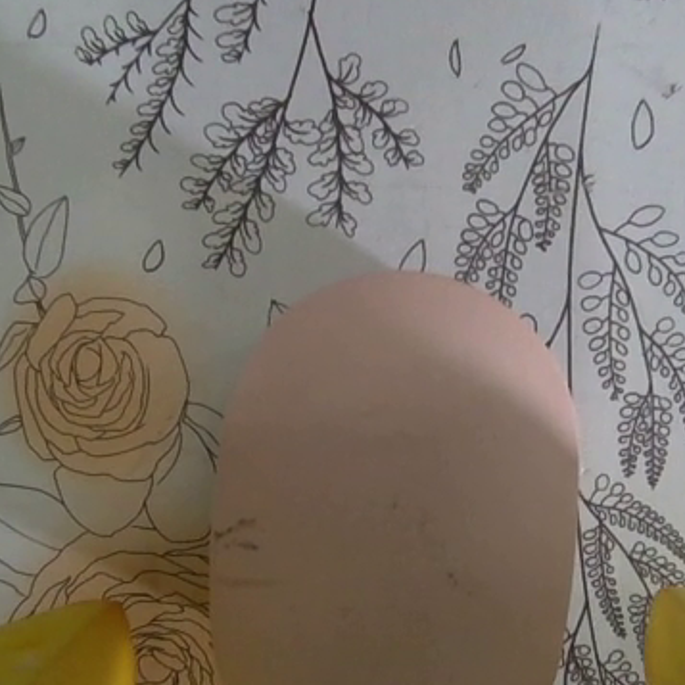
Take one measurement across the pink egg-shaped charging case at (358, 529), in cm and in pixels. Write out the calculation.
Physical size ≈ 4.0 cm
Edges: (212, 514), (575, 553)
Size in the image = sqrt((575 - 212)^2 + (553 - 514)^2) = 365 px
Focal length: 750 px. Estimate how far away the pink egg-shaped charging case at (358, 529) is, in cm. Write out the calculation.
Depth = focal length * physical size / size in the image = 750 * 4.0 / 365 = 8.2 cm
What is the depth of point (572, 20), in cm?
10.3
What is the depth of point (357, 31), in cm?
10.5
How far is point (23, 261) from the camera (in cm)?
10.8
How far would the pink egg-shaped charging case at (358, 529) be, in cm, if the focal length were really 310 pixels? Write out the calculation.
Depth = focal length * physical size / size in the image = 310 * 4.0 / 365 = 3.4 cm
